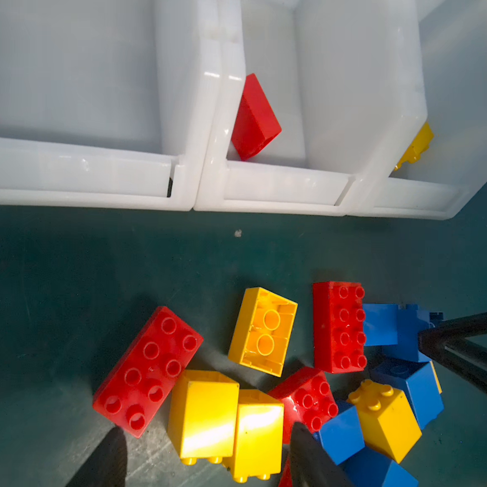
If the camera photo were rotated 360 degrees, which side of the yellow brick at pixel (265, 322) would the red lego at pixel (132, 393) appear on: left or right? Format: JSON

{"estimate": "left"}

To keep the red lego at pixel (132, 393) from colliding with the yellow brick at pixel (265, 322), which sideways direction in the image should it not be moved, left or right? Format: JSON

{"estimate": "right"}

